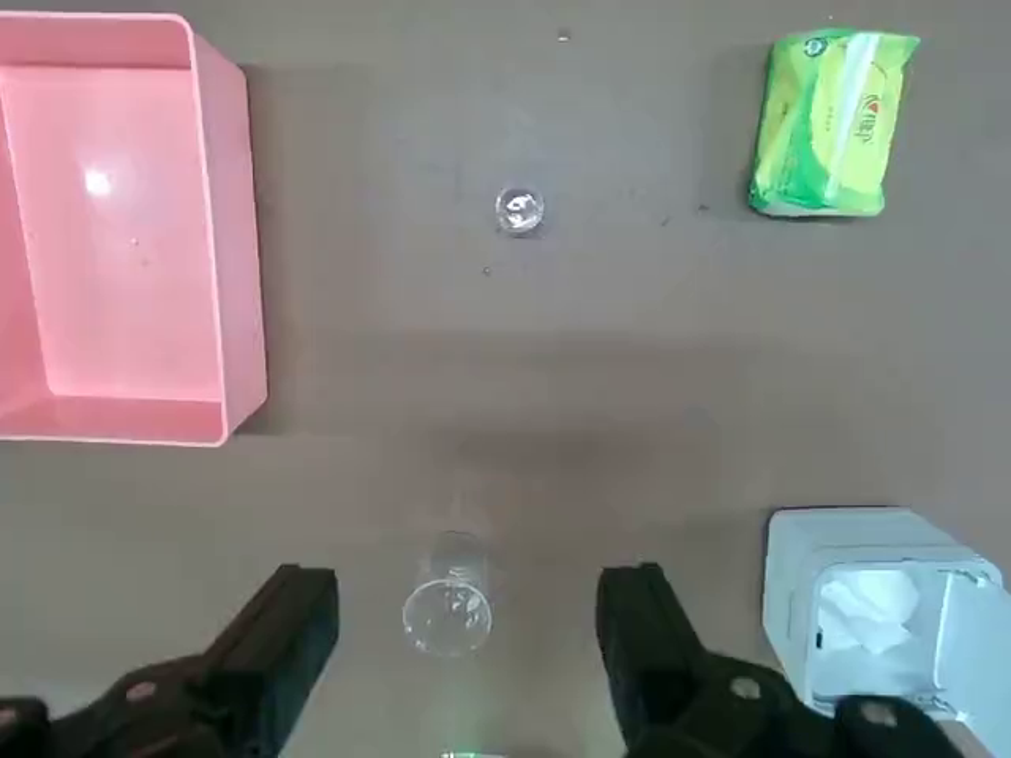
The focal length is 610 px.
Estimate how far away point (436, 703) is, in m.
0.67
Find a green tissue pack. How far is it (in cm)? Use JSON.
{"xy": [833, 93], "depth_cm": 45.1}
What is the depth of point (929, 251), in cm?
53.6
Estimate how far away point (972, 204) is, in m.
0.53
